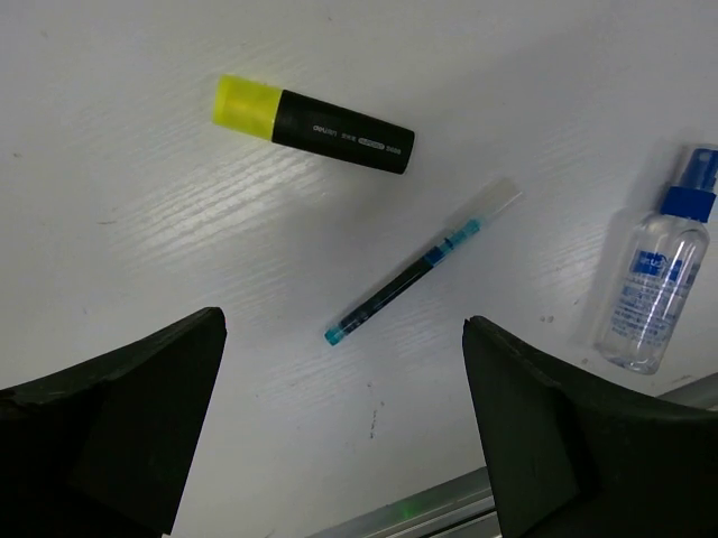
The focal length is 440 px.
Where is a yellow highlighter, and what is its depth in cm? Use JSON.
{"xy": [287, 118], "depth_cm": 22.3}
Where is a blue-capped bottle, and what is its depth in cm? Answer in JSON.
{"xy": [669, 246], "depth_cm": 24.6}
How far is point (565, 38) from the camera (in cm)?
23.4
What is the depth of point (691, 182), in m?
0.239
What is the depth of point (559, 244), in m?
0.261
